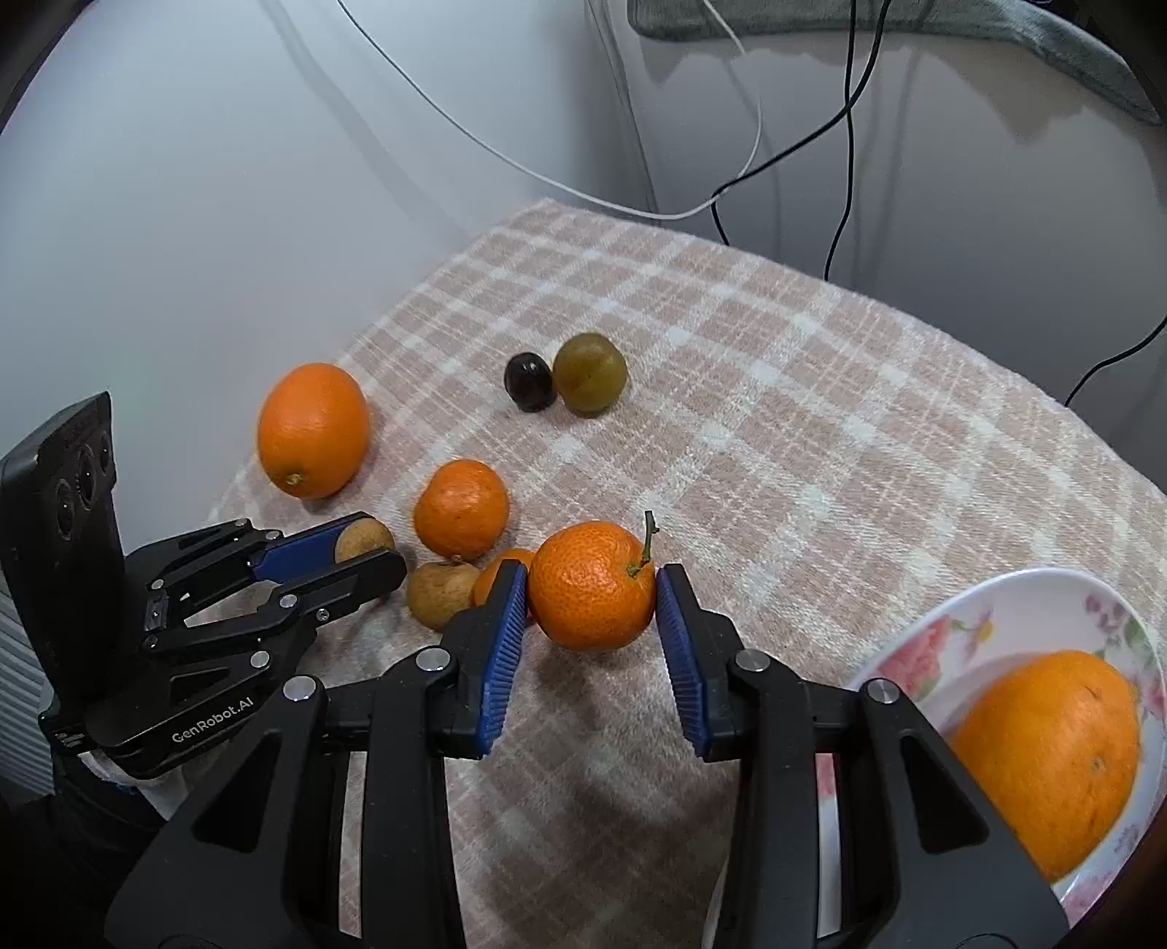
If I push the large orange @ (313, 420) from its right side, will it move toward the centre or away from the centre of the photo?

Away from the centre.

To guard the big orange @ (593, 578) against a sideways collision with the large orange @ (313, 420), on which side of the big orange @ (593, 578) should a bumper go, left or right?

Left.

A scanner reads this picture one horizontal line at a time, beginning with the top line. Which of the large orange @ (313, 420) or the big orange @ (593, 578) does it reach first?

The large orange.

